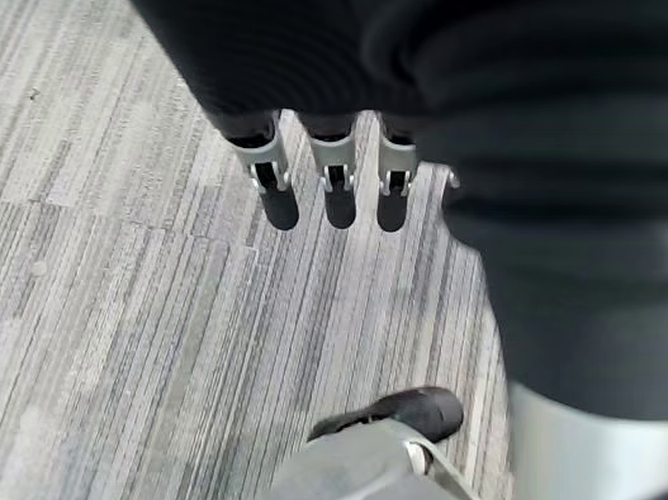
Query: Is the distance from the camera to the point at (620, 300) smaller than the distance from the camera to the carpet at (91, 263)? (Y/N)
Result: Y
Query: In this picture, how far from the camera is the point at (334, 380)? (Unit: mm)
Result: 475 mm
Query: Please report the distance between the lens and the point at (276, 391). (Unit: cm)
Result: 47.6 cm
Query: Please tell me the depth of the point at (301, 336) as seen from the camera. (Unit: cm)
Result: 49.0 cm
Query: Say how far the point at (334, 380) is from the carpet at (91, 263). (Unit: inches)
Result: 13.9 in
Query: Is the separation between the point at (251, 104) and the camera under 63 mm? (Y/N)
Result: N
